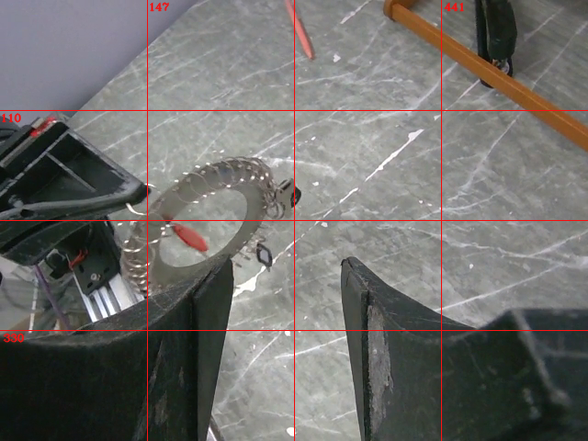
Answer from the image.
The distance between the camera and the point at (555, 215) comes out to 390 mm.
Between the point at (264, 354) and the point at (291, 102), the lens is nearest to the point at (264, 354).
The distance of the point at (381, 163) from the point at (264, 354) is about 282 mm.
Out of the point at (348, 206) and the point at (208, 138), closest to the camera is the point at (348, 206).
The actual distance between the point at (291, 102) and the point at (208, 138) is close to 144 mm.
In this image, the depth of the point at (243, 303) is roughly 469 mm.
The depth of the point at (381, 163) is 469 mm.
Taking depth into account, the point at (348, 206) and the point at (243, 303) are 186 mm apart.
